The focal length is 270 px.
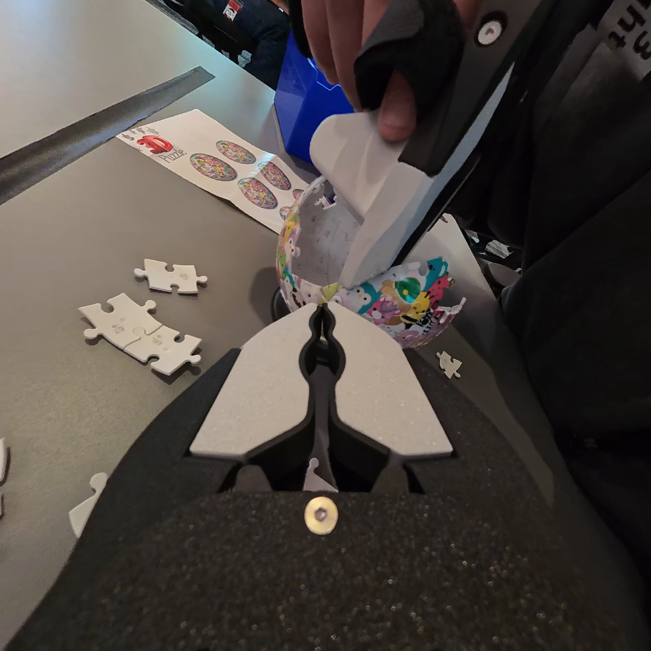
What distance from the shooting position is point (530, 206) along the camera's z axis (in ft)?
0.976

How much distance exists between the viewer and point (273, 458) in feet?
0.219

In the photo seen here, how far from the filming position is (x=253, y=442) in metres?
0.065

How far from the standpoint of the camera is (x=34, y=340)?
13.0cm

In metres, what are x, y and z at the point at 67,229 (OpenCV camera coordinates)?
(-0.159, -0.059, 0.168)

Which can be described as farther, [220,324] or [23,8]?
[23,8]

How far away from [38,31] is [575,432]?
0.705 meters

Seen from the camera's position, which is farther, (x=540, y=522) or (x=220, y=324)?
(x=220, y=324)

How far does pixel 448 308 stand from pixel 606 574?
0.305m

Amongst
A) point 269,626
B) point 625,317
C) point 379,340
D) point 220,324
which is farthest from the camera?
point 625,317

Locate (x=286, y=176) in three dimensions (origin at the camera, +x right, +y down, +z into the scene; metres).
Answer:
(-0.051, -0.195, 0.356)

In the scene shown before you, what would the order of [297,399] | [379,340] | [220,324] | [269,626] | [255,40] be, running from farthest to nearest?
[255,40] > [220,324] > [379,340] > [297,399] > [269,626]

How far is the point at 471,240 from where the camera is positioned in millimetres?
2123

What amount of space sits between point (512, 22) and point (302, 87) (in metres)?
0.372

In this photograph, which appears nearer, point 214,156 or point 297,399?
point 297,399

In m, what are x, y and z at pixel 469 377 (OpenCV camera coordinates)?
(0.162, 0.059, 0.308)

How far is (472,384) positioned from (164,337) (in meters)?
0.303

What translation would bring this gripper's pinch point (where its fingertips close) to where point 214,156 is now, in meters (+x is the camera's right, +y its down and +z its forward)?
(-0.120, -0.176, 0.156)

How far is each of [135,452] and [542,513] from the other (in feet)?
0.285

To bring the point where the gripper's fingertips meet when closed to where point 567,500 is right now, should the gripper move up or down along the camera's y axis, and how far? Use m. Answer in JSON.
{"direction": "down", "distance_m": 0.185}

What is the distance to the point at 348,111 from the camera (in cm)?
36.7

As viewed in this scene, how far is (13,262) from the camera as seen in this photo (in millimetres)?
144

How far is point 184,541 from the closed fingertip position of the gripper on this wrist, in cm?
11.0

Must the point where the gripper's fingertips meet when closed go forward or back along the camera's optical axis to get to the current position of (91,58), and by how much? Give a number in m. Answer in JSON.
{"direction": "forward", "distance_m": 0.140}

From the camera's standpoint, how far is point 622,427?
27.2 centimetres

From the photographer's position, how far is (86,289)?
0.508 feet

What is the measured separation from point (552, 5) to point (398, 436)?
130 mm
